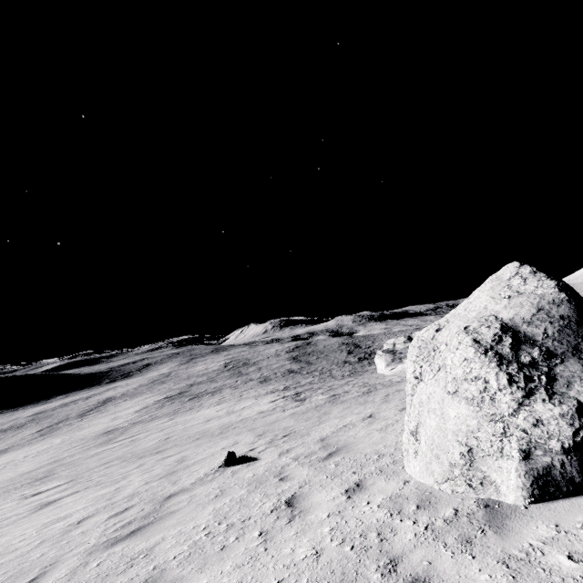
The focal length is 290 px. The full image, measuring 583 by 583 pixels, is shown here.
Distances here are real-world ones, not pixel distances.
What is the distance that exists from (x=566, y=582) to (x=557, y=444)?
4.40ft

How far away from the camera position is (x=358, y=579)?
253 cm

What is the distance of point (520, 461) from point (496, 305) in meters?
1.99

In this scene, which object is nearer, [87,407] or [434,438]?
[434,438]

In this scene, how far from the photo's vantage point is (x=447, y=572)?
2.32 metres

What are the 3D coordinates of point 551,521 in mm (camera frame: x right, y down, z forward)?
(2271, 2008, 2545)

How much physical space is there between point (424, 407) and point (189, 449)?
1221 centimetres

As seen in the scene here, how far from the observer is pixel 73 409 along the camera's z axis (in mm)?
62688

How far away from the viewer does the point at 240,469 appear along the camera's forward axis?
763cm

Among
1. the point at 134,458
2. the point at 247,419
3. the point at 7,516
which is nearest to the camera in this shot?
the point at 7,516

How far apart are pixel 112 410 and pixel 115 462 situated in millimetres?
47740

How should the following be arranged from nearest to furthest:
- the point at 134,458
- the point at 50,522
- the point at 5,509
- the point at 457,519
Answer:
the point at 457,519
the point at 50,522
the point at 5,509
the point at 134,458

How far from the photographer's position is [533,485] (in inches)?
114

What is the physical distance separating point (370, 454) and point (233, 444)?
7.22 meters

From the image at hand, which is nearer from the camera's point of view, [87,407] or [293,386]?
[293,386]

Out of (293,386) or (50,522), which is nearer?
(50,522)

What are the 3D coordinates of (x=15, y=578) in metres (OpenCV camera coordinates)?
(-4.54, 4.72, 4.79)

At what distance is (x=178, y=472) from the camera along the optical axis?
928 centimetres

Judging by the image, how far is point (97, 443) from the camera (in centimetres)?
2762

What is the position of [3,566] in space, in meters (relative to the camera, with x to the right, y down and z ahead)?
(-5.44, 5.19, 5.50)

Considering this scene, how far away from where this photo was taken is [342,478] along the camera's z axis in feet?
16.4

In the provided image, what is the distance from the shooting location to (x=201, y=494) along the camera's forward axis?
6508 mm

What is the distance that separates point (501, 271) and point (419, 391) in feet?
7.34
